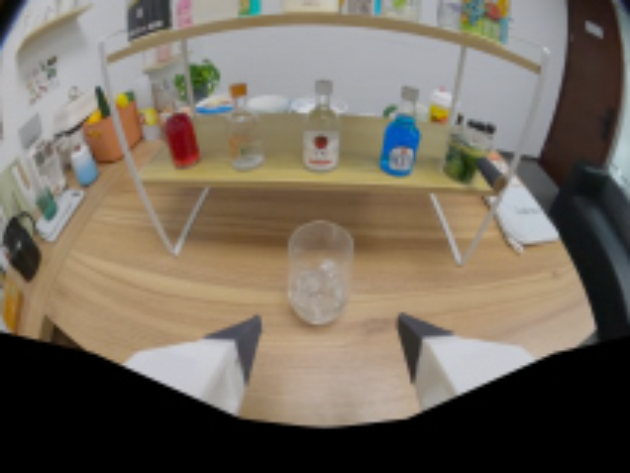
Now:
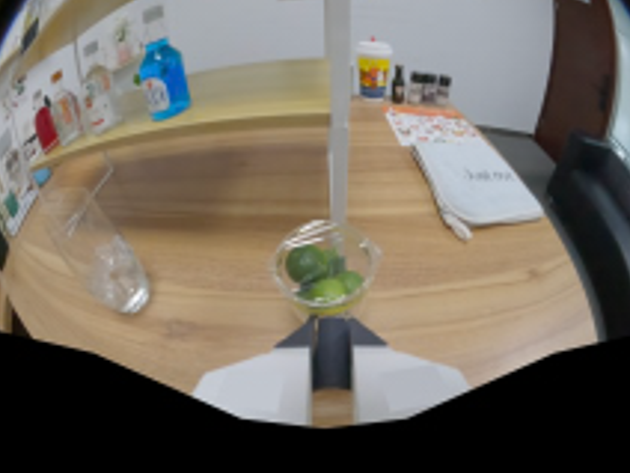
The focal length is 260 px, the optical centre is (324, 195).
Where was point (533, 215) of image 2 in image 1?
[553, 238]
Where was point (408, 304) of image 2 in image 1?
[500, 290]
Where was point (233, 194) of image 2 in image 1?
[372, 220]
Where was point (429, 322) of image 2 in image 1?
[510, 300]
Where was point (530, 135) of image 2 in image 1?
[535, 159]
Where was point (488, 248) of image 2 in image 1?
[531, 258]
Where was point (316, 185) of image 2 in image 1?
[429, 216]
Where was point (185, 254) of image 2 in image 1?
[356, 269]
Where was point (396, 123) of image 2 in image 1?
hidden
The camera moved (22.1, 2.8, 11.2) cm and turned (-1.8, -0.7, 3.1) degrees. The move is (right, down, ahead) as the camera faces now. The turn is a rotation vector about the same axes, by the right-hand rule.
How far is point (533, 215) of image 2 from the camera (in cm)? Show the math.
In image 1: (553, 238)
Lens distortion: too large to triangulate
Estimated depth ≈ 28.2 cm
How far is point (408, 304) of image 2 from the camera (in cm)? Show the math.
In image 1: (500, 290)
Lens distortion: too large to triangulate
Estimated depth ≈ 22.1 cm
